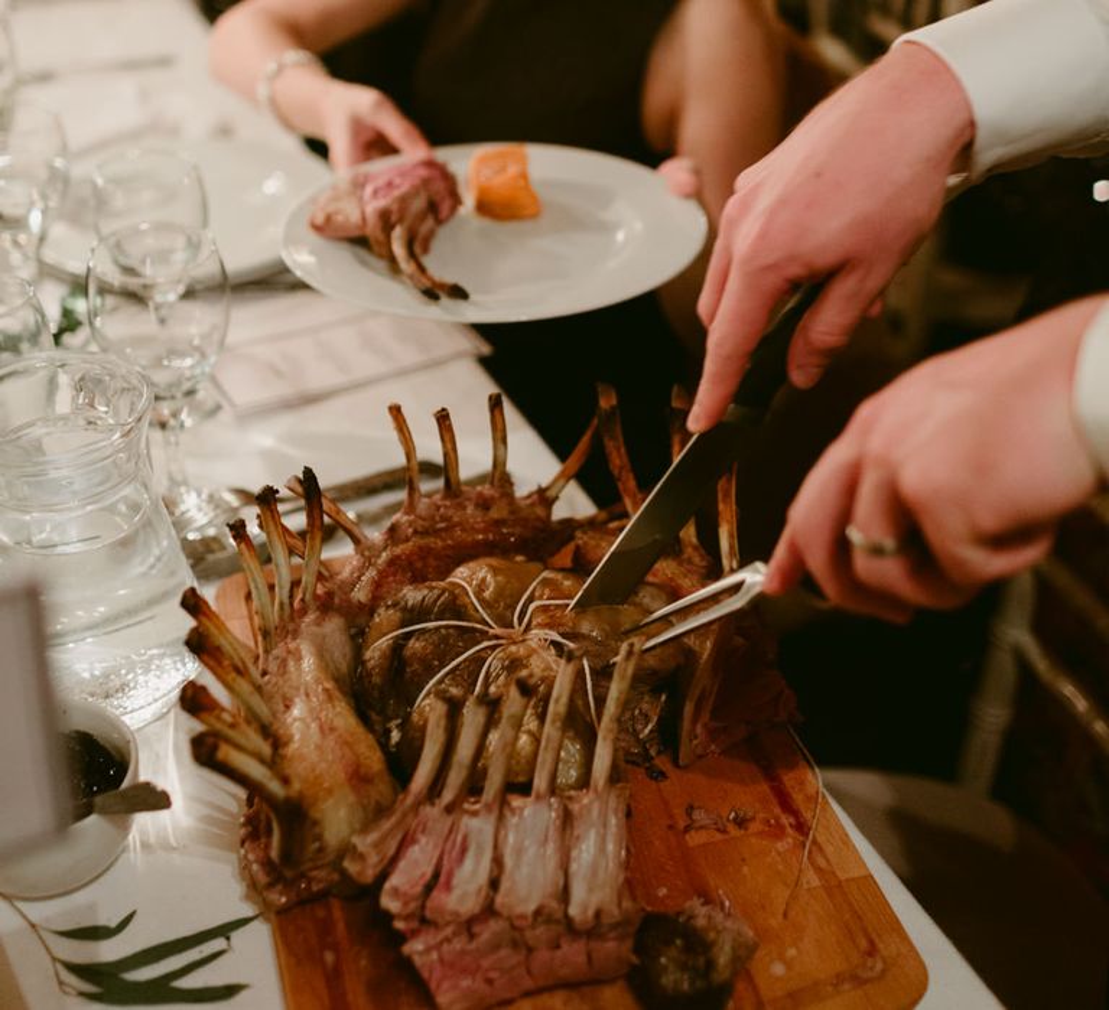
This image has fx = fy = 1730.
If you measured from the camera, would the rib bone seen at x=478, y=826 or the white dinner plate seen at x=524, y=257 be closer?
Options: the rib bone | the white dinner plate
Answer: the rib bone
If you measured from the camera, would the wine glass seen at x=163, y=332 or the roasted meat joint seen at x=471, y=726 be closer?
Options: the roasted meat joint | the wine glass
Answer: the roasted meat joint
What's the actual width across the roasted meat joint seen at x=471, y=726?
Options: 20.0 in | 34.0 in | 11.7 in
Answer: 11.7 in
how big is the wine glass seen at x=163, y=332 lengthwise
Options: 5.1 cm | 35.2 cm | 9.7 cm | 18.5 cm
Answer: 18.5 cm
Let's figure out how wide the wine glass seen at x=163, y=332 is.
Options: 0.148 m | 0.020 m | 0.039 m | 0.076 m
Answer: 0.076 m
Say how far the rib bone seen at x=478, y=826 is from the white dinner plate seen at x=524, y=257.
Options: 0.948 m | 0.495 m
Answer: 0.495 m
